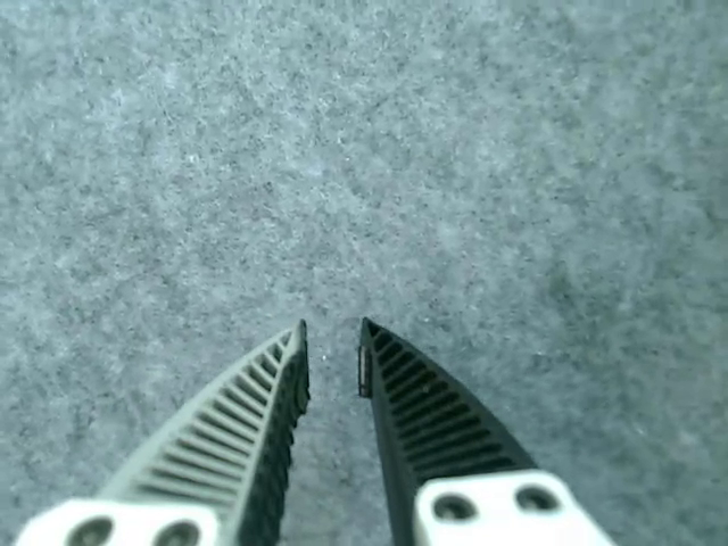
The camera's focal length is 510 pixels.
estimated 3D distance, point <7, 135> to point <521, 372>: 15.1 centimeters
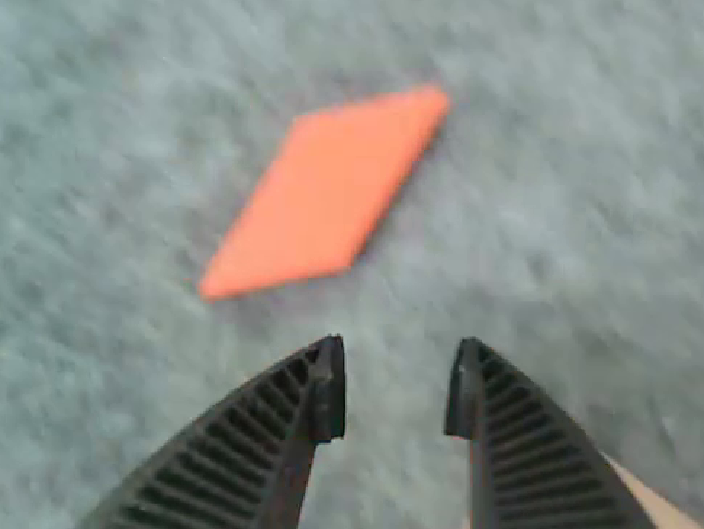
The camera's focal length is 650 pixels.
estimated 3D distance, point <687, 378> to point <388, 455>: 7.6 centimeters
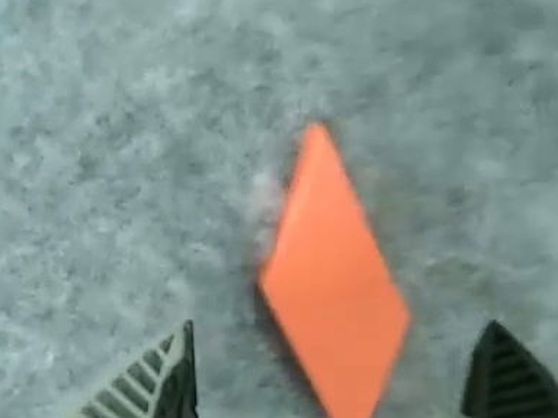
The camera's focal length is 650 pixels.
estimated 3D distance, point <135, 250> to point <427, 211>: 6.3 centimeters
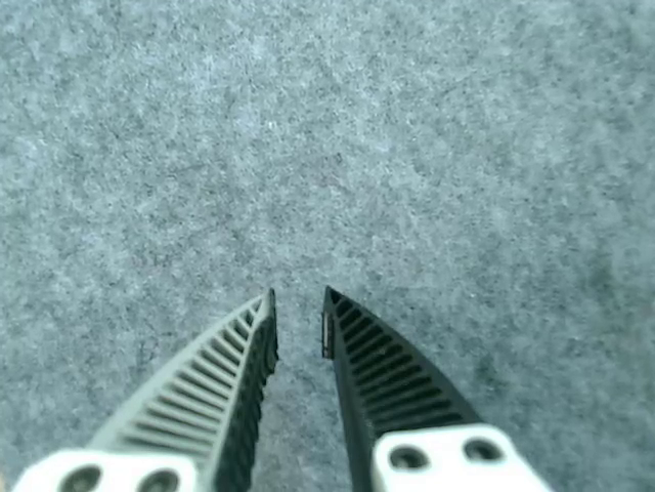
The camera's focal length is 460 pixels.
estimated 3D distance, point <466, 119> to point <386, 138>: 2.4 centimeters
